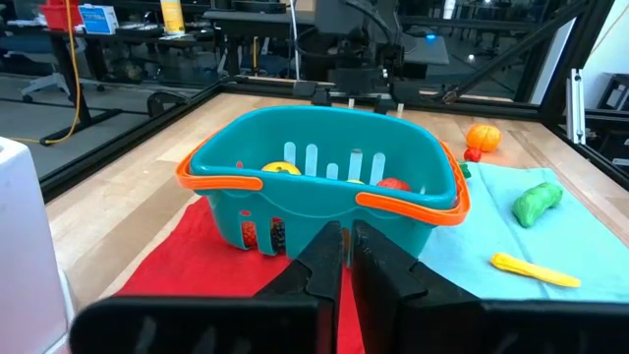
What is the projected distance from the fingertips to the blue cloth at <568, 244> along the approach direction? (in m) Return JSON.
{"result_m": 0.20}
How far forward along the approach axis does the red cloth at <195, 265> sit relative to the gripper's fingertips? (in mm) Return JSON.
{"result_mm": 143}
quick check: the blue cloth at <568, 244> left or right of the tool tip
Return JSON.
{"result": "right"}
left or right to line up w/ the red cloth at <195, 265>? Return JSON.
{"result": "left"}
